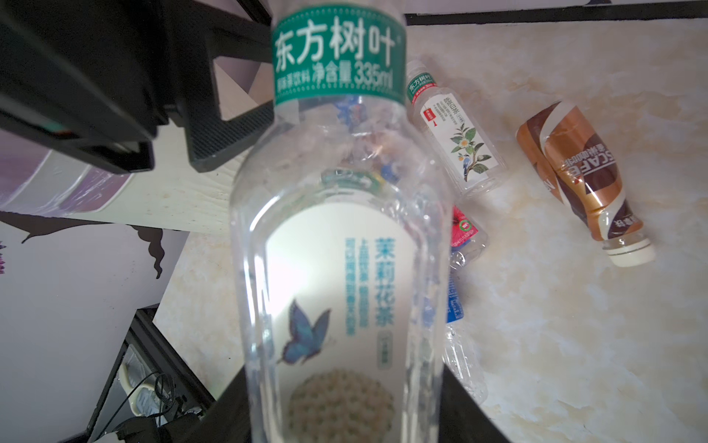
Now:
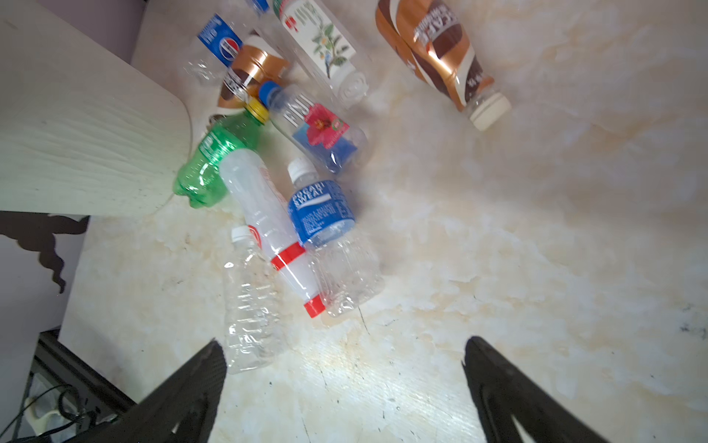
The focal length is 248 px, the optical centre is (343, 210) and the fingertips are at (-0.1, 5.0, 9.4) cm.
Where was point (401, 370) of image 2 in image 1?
out of view
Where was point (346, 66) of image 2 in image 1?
[485, 174]
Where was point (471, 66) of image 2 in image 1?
[621, 207]
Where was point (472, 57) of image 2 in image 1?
[623, 199]
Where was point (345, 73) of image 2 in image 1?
[482, 179]
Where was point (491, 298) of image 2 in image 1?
[603, 434]
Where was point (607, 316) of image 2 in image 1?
out of view
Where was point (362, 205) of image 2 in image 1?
[468, 295]
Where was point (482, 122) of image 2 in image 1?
[623, 261]
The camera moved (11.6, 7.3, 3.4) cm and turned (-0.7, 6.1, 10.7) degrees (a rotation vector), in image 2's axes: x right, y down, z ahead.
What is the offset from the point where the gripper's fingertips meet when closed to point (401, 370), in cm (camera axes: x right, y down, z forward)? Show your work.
Match in image 1: out of view, so can't triangulate
Depth ≈ 25.2 cm
Right of the camera ≈ 5.9 cm
Down from the camera ≈ 15.2 cm
Offset = (right, down, depth) − fingertips = (5.9, 15.2, 25.2) − (-0.1, 5.0, 9.4) = (6.0, 10.2, 15.8) cm
Would the fingertips close on that exact spot? no
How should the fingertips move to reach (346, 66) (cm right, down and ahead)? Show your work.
Match in image 1: (485, 174)
Lens distortion: small
Without the rotation = (485, 174) rotated by (0.7, -6.1, -10.7) degrees = (443, 151)
Parallax in x = 443 − 346 = 97 px
Pixels from centre = 443 − 343 = 100 px
Depth = (focal length × move right − pixels from centre × move ahead) ÷ parallax = (248 × 11.6 − 100 × 3.4) ÷ 97 = (2876.8 − 340) ÷ 97 = 2536.8 ÷ 97 = 26.2 cm
Right of the camera ≈ 0.3 cm
Down from the camera ≈ -14.2 cm
Offset = (right, down, depth) − fingertips = (0.3, -14.2, 26.2) − (-0.1, 5.0, 9.4) = (0.4, -19.2, 16.8) cm
Would the fingertips close on that exact spot? no
